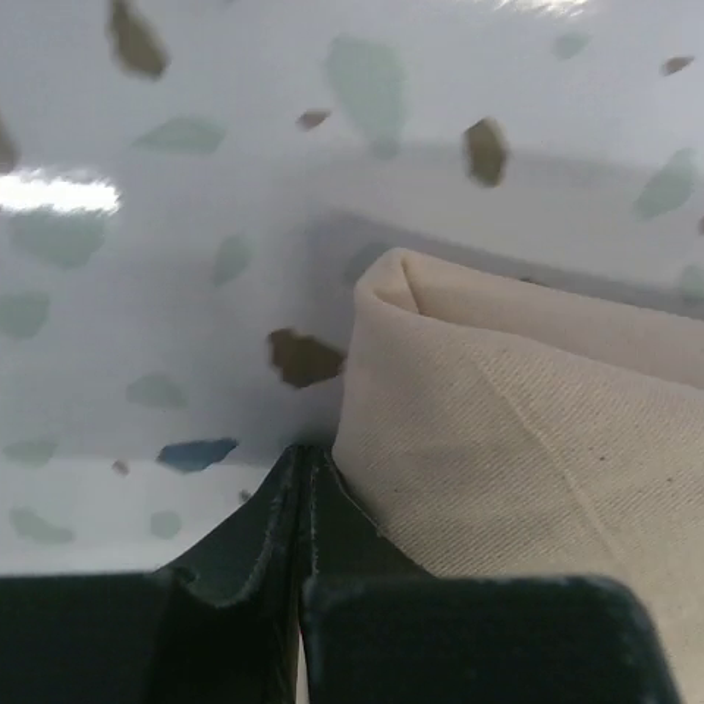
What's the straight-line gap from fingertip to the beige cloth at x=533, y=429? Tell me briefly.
Close to 0.061m.
